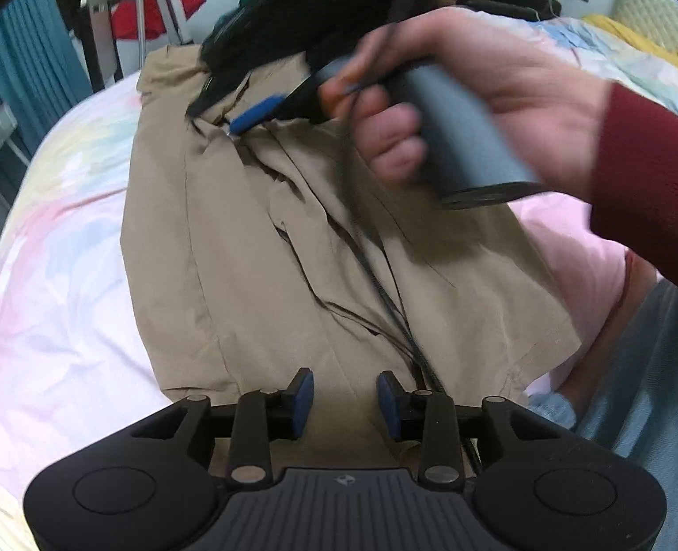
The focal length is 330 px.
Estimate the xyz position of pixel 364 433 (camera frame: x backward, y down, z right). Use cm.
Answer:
(-13.5, 7.1, 1.1)

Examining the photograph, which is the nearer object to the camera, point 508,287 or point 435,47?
point 435,47

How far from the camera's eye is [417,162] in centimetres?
13.5

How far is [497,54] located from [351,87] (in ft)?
0.24

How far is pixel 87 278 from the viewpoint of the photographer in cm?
22.4

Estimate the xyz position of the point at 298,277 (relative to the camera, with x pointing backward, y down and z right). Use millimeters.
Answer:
(-175, 1, -21)

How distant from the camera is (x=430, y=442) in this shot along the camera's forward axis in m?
0.07

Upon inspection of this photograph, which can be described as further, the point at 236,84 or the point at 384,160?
the point at 236,84

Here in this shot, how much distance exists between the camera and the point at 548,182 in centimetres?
11.7

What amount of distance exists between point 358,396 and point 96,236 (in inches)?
11.11

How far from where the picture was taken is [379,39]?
124mm

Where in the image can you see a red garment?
(130, 19)

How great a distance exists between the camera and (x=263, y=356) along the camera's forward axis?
156 mm

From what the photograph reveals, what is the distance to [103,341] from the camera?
0.19 m

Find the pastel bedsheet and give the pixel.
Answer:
(60, 273)

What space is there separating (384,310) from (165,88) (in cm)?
42.4

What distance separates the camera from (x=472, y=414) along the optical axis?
0.283 ft

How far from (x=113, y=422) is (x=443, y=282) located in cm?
22.0

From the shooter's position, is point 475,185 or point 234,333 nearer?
point 475,185
